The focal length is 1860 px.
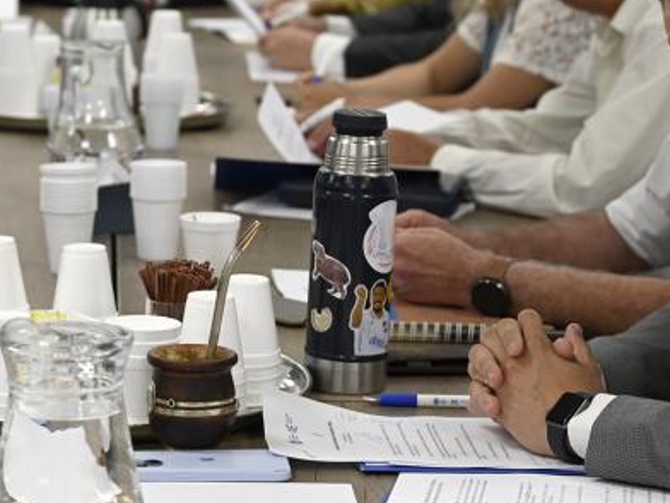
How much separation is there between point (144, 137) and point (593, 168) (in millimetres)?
863

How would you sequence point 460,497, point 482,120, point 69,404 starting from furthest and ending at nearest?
point 482,120 → point 460,497 → point 69,404

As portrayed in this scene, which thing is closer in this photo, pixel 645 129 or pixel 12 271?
pixel 12 271

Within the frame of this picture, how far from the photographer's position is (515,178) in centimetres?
296

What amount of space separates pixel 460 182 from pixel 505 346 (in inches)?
47.3

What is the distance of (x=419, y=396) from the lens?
6.13 ft

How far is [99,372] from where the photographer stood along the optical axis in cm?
124

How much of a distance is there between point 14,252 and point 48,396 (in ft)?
1.97

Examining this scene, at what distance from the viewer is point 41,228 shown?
2571 mm

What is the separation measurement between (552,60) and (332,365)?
1937 mm

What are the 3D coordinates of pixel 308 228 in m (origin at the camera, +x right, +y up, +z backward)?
(-0.04, 0.03, -2.59)

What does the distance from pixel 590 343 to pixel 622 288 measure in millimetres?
368

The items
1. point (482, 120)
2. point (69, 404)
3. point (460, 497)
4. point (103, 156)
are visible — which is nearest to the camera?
point (69, 404)

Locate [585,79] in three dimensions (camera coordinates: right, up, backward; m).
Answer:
(0.45, 0.31, -3.40)

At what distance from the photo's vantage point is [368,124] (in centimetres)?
177

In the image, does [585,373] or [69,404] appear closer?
[69,404]

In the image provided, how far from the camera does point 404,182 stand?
2.86m

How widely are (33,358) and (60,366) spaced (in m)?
0.02

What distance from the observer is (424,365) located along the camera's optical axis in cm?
198

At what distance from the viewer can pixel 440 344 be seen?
6.83ft

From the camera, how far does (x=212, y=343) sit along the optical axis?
5.46 feet

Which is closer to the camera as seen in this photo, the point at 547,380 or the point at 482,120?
the point at 547,380

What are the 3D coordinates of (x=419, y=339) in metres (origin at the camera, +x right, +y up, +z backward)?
(0.09, -0.10, -2.07)
